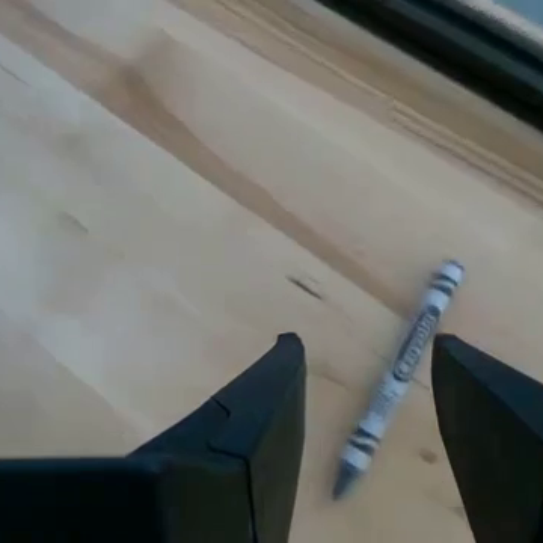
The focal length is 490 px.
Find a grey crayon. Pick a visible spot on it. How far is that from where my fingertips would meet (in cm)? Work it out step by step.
Where the fingertips would meet: pixel (378, 355), depth ≈ 10.9 cm
Grey crayon: pixel (447, 278), depth ≈ 18.0 cm
Ahead = object depth - fingertip depth = 18.0 - 10.9 = 7.1 cm
Right of the fingertips ≈ 3.2 cm
Down from the fingertips ≈ -1.6 cm
Total distance = sqrt(ahead^2 + right^2 + down^2) = sqrt(7.1^2 + 3.2^2 + (-1.6)^2) = 8.0 cm
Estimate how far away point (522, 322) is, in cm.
17.7
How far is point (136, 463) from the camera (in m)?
0.034
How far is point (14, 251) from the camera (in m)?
0.187
